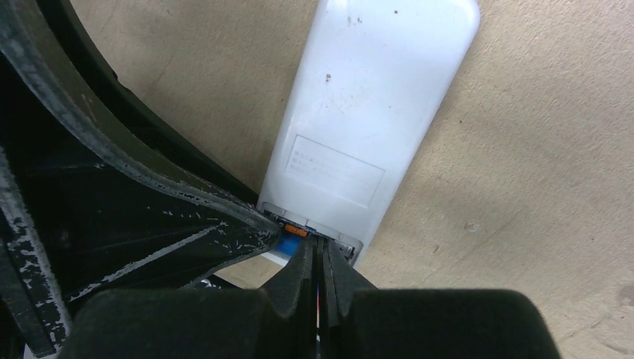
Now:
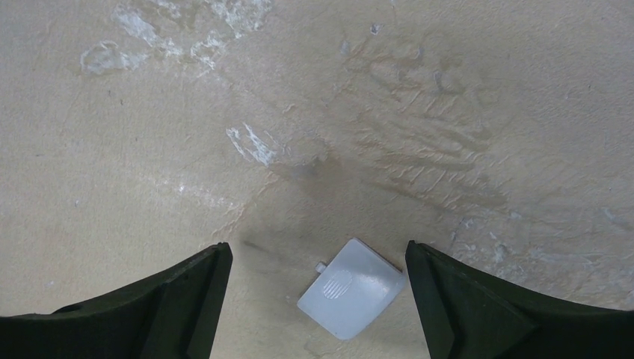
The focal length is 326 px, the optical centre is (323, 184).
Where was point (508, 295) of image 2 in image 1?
on the gripper
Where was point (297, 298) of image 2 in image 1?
out of view
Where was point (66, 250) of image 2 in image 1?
out of view
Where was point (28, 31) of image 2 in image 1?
out of view
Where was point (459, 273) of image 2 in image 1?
on the gripper
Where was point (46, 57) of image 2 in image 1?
out of view
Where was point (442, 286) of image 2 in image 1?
on the gripper
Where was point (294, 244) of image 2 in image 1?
out of view
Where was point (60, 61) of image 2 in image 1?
out of view
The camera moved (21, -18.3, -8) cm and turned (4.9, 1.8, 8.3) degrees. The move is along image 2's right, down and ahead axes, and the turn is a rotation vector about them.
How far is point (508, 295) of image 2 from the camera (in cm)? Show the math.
Match in image 1: it moves with the camera, so can't triangulate
Depth ≈ 7.9 cm
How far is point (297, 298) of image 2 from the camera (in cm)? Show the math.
Match in image 1: out of view, so can't triangulate
Depth ≈ 17.0 cm
